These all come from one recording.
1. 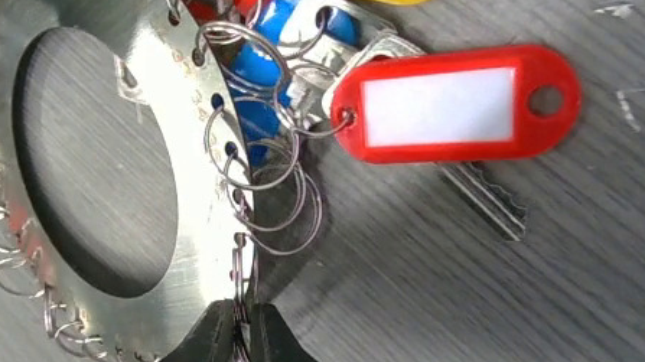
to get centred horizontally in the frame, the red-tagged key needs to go left.
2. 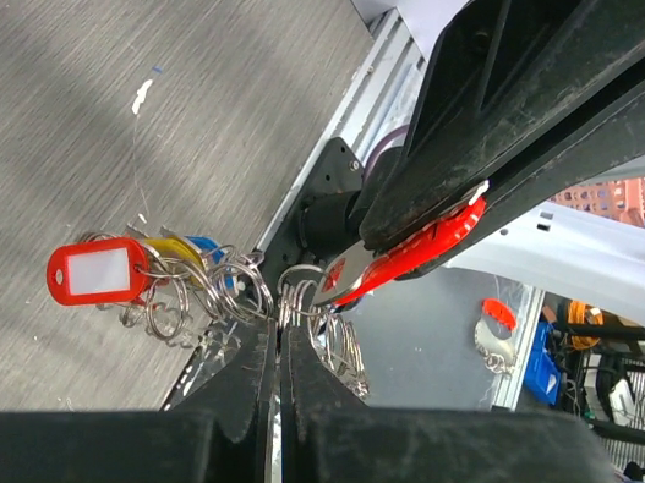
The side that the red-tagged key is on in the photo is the left.
